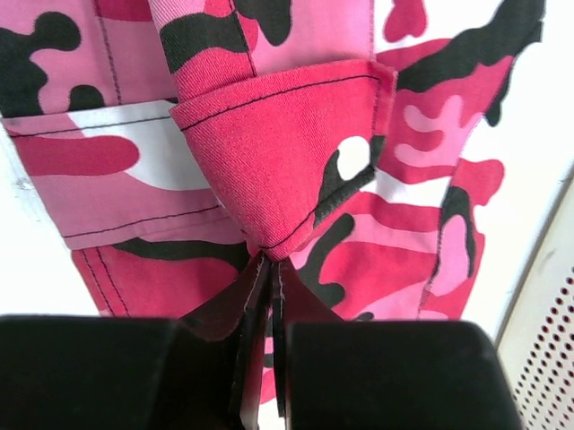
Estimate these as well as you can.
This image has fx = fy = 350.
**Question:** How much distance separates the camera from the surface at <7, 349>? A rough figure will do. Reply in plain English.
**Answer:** The depth of the surface at <7, 349> is 3 cm.

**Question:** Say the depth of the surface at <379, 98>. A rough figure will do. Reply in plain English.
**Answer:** The surface at <379, 98> has a depth from the camera of 16 cm.

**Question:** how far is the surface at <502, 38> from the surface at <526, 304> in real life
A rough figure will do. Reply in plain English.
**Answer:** The actual distance between the surface at <526, 304> and the surface at <502, 38> is close to 26 cm.

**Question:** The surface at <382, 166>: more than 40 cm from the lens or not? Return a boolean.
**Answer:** false

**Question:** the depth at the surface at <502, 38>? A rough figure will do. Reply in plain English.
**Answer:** The z-distance from the camera to the surface at <502, 38> is 16 cm.

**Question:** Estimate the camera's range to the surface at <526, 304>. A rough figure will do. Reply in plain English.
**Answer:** From where the picture was taken, the surface at <526, 304> is about 32 cm away.

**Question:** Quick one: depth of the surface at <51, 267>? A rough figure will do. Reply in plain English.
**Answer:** The z-distance from the camera to the surface at <51, 267> is 18 cm.

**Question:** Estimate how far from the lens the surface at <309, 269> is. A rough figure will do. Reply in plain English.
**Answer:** Measured from the camera, the surface at <309, 269> is 19 cm away.

